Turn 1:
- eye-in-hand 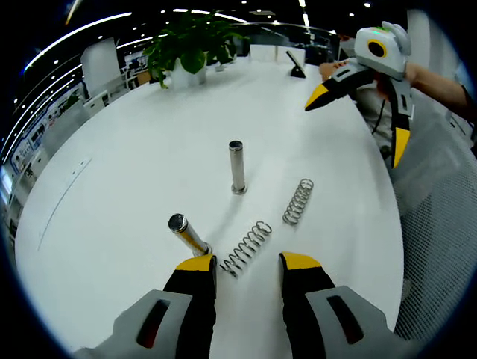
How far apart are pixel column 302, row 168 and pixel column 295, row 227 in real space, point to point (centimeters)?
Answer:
8.2
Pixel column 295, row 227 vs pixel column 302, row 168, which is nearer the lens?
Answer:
pixel column 295, row 227
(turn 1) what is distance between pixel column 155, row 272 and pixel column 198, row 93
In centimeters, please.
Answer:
46.4
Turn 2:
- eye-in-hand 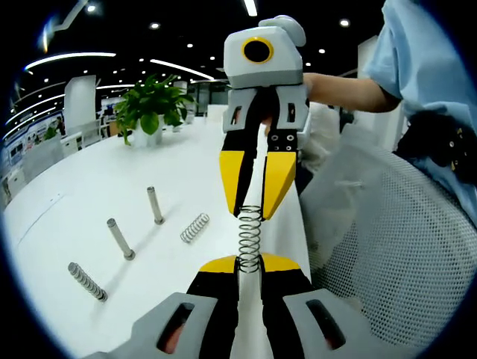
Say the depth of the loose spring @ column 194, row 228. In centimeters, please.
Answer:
20.2
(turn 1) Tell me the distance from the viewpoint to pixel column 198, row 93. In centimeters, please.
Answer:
41.0
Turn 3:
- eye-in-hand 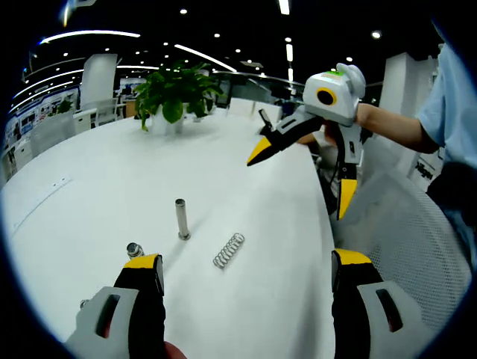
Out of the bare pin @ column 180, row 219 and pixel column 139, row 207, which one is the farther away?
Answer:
pixel column 139, row 207
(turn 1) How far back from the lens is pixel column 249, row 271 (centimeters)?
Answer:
11.5
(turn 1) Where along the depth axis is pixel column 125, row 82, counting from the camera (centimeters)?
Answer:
180.7
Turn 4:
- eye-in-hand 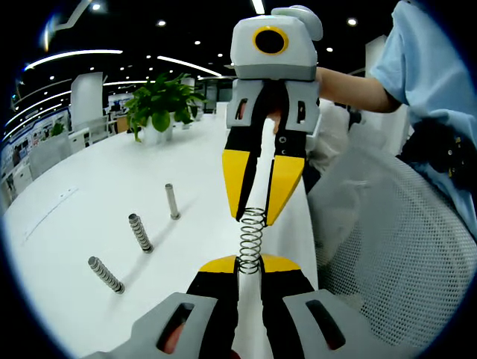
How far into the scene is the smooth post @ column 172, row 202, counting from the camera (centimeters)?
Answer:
22.0
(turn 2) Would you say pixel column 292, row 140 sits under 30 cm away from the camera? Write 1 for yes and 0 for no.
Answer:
1
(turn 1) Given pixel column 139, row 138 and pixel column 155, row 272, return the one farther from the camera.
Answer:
pixel column 139, row 138
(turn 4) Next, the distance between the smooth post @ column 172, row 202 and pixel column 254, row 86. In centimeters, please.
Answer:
19.2
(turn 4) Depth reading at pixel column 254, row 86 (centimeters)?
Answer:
13.0
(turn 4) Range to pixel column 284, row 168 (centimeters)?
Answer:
10.1
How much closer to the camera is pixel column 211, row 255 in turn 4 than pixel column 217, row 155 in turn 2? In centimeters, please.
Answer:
31.5
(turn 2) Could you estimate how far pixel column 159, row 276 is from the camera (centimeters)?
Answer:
13.4
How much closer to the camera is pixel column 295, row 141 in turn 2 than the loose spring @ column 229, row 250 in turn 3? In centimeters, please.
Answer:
6.8
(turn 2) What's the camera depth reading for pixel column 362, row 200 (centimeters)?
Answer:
18.6
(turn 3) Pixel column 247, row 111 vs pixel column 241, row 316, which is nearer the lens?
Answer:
pixel column 241, row 316
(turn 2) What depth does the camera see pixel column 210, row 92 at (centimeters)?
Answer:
496.4
